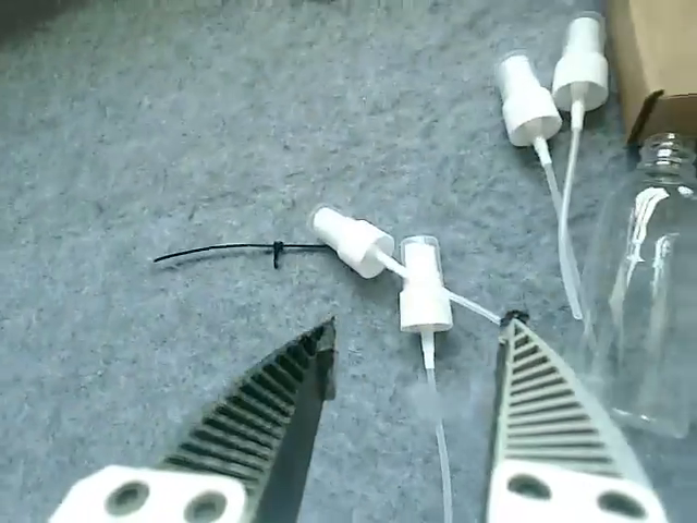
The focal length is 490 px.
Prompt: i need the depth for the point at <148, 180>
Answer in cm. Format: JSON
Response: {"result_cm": 30.2}

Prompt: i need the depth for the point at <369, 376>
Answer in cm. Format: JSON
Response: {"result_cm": 23.2}

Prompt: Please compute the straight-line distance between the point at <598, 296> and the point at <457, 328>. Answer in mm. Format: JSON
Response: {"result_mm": 60}

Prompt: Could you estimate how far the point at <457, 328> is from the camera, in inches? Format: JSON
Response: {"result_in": 8.8}

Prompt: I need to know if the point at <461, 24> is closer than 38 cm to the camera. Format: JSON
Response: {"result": true}

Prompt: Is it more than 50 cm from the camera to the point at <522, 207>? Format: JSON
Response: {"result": false}

